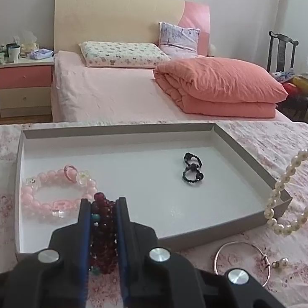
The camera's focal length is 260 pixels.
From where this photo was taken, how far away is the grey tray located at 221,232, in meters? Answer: 0.264 m
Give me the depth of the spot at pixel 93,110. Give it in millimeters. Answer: 1185 mm
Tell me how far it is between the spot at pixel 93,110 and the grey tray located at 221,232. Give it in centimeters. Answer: 103.2 cm
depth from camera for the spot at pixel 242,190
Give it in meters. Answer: 0.359 m
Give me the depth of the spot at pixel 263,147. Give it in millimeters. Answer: 489 mm
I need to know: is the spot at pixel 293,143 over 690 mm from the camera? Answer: no
